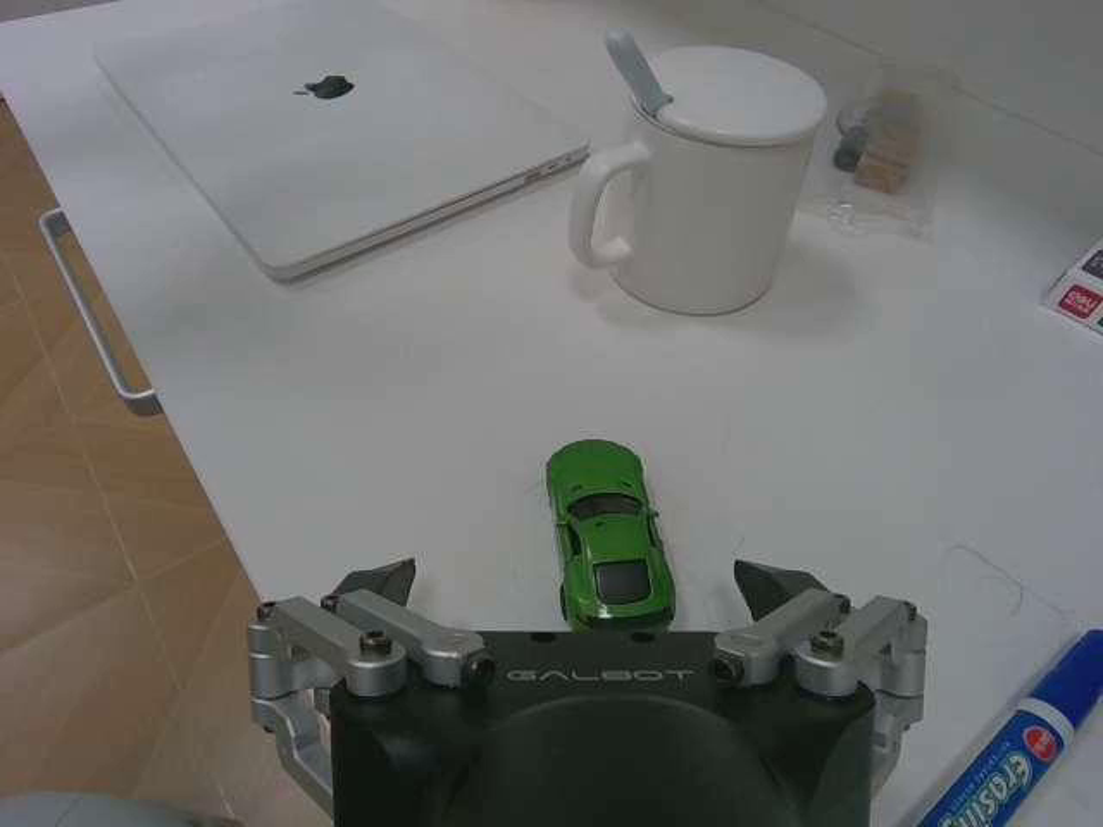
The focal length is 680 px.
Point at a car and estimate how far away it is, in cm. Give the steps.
Location: (607, 534)
Endpoints: (560, 542), (659, 529)
Apparent size = √((659 − 560)² + (542 − 529)²) = 100 px
True size ≈ 3.6 cm
Depth = focal length × true size ÷ apparent size = 680 × 3.6 ÷ 100 = 24.5 cm
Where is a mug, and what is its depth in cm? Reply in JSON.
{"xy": [707, 180], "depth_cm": 28.6}
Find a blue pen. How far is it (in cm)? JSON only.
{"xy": [1021, 739], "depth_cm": 20.5}
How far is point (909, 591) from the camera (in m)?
0.25
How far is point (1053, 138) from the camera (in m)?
0.46
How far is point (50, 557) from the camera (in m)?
1.06
